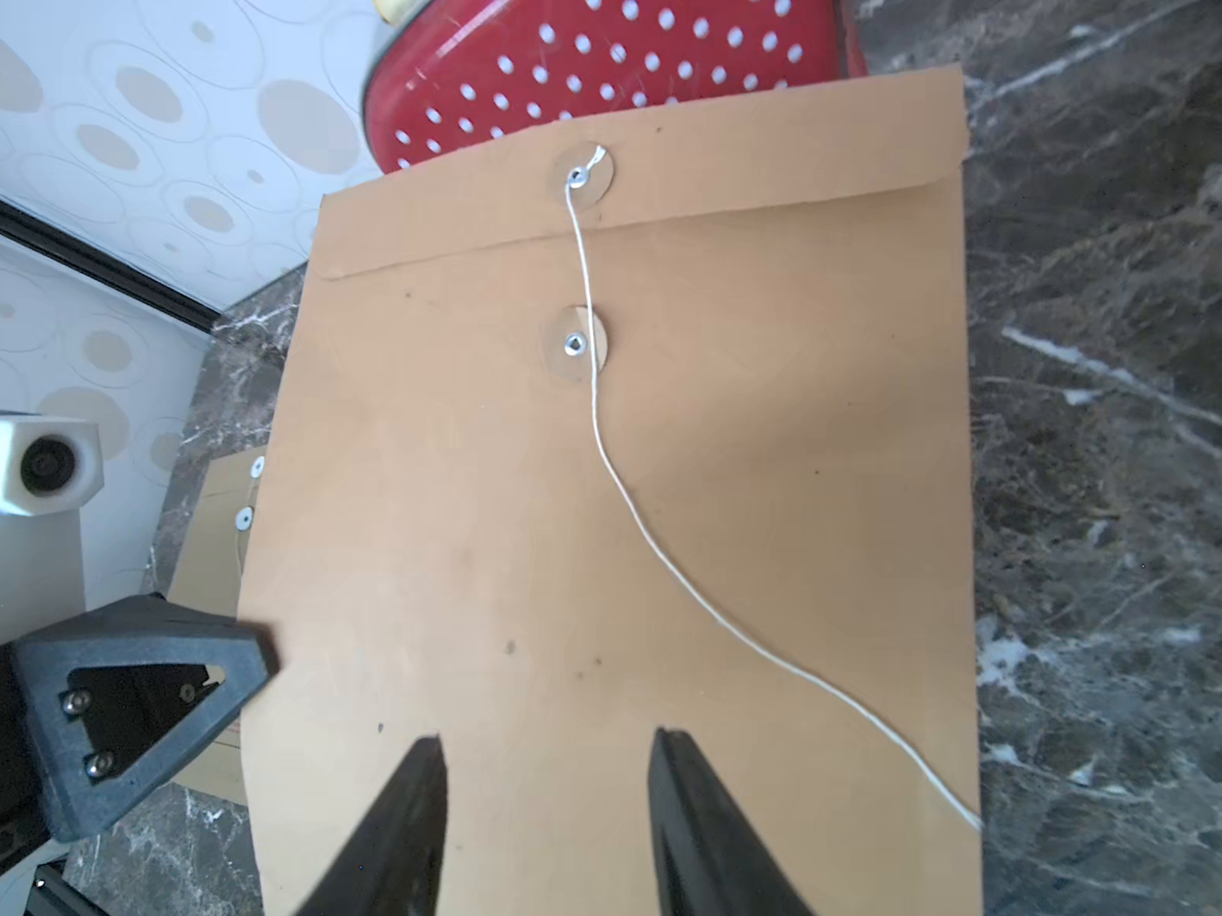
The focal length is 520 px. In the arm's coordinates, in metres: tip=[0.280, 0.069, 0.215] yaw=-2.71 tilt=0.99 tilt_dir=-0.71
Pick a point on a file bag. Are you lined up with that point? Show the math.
File bag: at (614, 549)
Where the gripper would land if lowered vertically: (777, 723)
Error right in the image ≈ -0.009 m
Error up in the image ≈ 0.048 m
Image right, in the arm's axes = (cos(yaw), sin(yaw)) = (cos(-2.71), sin(-2.71)) = (-0.908, -0.418)
Image up, in the arm's axes = (-sin(yaw), cos(yaw)) = (0.418, -0.908)
Move = error right × image right + error up × image up = -0.009 × (-0.908, -0.418) + 0.048 × (0.418, -0.908) = (0.028, -0.040) m
New position = tip + move = (0.280, 0.069) + (0.028, -0.040) = (0.308, 0.029) m
Distance to move = √(0.028² + (-0.040)²) = 0.049 m
Lined up (within 0.02 m)? 0.049 ≥ 0.02, so no
